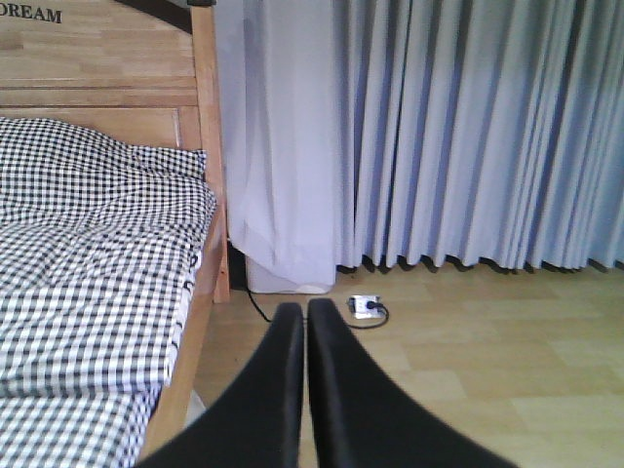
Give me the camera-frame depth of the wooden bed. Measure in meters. Somewhere near 1.477 meters.
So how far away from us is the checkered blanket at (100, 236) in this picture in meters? Depth: 1.047 meters.
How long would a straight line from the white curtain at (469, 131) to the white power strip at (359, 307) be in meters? roughly 0.790 meters
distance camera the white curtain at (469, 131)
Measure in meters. Its depth is about 1.848 meters.
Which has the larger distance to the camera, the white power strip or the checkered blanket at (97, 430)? The farther one is the white power strip.
